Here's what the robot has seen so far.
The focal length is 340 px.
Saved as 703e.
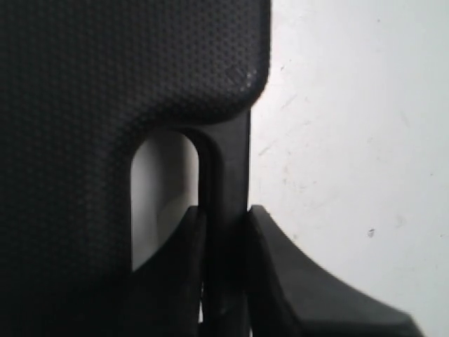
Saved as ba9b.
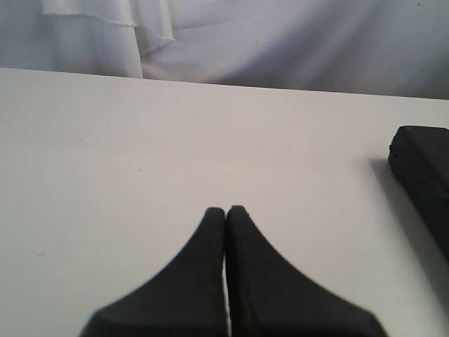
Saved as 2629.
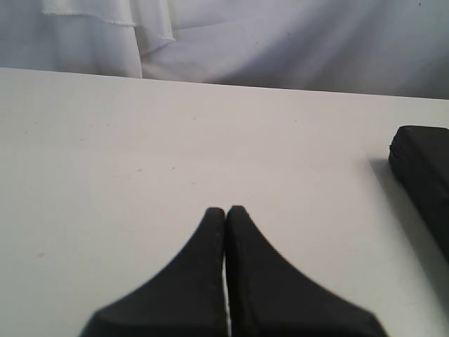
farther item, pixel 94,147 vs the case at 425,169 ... Pixel 94,147.
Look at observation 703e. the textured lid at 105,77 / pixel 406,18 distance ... 7 in.
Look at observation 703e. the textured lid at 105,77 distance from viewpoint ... 3 in.
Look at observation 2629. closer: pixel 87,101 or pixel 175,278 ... Pixel 175,278.
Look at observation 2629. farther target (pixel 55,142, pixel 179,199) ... Pixel 55,142.
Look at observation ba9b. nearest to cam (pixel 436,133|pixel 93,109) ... Pixel 436,133.
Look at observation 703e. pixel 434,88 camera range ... 7 in.
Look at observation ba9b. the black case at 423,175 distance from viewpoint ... 15 in.
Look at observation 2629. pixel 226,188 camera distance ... 16 in.
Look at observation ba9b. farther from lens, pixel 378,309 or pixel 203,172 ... Pixel 203,172.
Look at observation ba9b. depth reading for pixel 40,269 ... 12 in.
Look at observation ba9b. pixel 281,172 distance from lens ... 17 in.
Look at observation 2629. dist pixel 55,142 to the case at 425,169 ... 18 in.
